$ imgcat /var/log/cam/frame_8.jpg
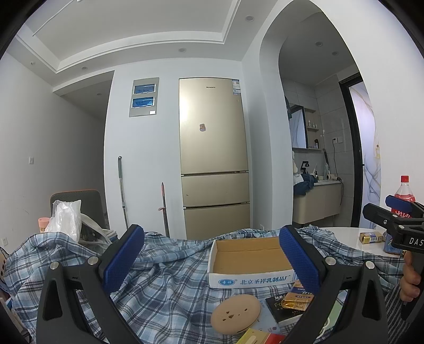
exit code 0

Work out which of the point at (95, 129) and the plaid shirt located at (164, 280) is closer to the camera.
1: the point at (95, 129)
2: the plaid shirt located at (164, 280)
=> 2
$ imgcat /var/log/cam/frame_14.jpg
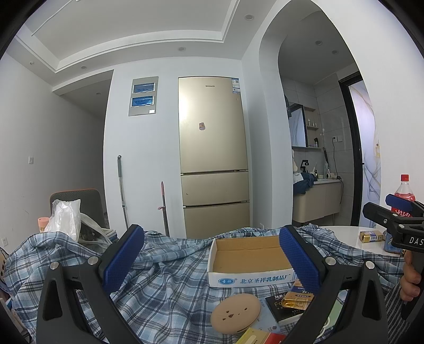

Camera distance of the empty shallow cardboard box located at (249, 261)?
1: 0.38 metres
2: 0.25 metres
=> 1
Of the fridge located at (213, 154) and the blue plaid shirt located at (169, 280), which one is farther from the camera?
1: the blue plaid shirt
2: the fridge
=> 2
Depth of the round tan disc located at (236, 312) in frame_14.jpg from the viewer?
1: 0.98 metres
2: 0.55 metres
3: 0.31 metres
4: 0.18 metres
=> 4
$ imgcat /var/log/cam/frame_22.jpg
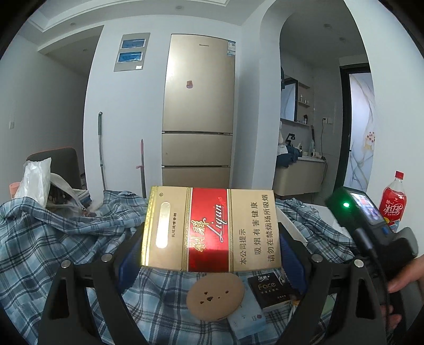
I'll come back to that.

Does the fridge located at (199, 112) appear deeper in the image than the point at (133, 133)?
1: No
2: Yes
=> 1
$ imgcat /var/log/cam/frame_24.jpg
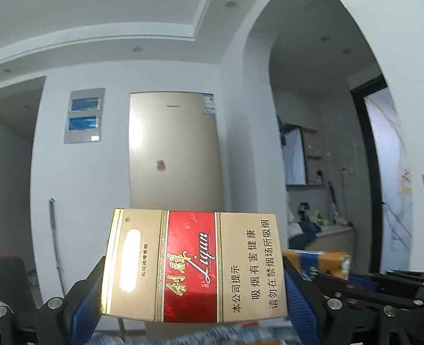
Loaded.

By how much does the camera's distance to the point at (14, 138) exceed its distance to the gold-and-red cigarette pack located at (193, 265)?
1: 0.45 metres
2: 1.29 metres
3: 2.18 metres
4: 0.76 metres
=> 3
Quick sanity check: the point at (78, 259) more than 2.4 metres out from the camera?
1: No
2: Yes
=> 1
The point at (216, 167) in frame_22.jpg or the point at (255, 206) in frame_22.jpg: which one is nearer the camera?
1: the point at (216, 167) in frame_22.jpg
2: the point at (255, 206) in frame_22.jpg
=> 2
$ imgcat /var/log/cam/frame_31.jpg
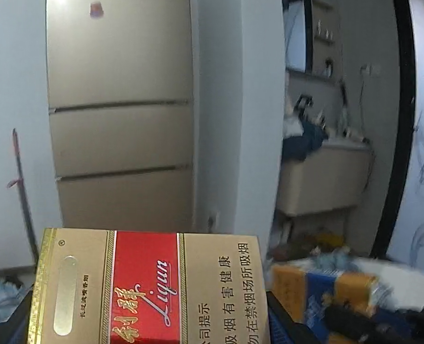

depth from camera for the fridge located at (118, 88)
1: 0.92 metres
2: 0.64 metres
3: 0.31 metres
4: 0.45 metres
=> 1
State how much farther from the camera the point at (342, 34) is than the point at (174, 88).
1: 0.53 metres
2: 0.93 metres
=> 2
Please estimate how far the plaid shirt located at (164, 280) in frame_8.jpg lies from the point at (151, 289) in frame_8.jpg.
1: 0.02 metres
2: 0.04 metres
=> 2
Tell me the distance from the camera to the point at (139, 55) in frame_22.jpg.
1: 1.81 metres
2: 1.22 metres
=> 2
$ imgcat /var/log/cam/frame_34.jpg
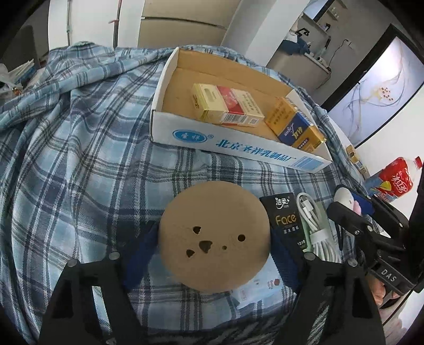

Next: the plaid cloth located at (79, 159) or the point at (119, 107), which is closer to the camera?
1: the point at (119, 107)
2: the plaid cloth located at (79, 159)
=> 2
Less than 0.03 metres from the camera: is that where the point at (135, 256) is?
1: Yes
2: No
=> 2
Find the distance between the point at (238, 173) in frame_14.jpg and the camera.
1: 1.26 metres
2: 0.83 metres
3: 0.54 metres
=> 1
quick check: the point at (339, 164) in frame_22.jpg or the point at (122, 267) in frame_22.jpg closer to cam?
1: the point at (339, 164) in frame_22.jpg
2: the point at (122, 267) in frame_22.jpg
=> 2
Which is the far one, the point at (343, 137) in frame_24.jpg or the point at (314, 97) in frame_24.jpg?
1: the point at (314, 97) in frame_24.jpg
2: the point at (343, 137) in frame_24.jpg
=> 1
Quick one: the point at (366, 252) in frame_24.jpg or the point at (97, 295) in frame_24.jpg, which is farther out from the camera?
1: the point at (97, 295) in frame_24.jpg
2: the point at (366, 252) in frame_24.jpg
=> 2
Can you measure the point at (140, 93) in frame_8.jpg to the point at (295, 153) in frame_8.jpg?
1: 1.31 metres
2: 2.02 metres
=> 2
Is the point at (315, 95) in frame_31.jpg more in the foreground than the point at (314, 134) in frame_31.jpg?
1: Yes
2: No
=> 2
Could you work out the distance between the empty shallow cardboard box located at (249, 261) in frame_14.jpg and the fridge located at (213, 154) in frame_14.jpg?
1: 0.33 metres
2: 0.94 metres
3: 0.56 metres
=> 2
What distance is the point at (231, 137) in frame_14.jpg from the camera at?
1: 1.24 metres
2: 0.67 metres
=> 1
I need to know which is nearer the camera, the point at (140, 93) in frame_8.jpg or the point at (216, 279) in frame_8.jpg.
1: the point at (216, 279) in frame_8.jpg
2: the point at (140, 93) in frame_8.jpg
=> 1
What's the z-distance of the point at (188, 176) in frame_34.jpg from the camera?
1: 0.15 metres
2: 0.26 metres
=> 1
